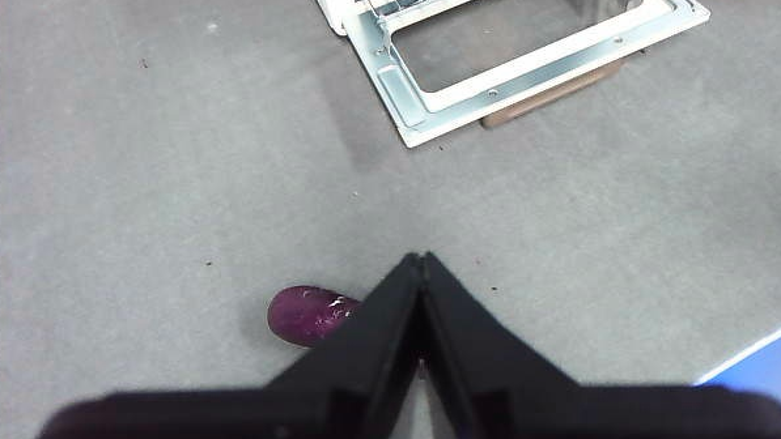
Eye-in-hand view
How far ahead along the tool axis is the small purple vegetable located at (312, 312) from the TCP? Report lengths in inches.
9.8
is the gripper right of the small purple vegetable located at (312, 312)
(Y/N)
Y
